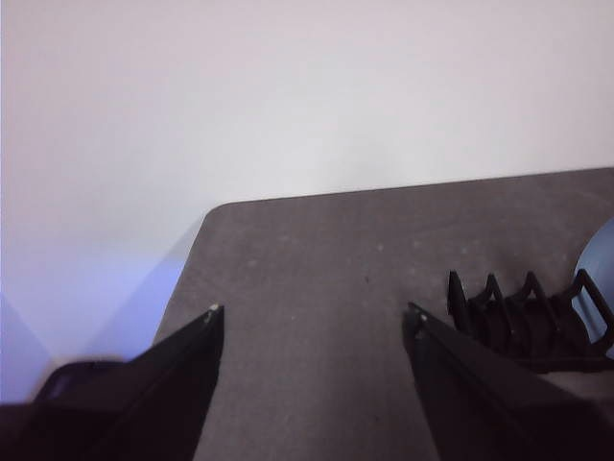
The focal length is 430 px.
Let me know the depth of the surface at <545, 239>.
It's about 29.4 in away.
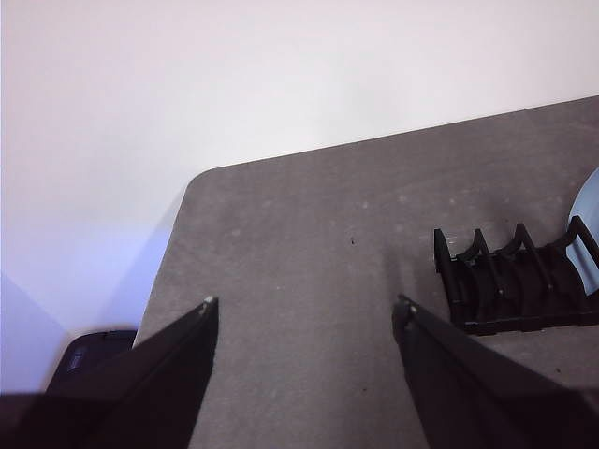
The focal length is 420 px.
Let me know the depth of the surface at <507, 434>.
It's about 2.9 in away.
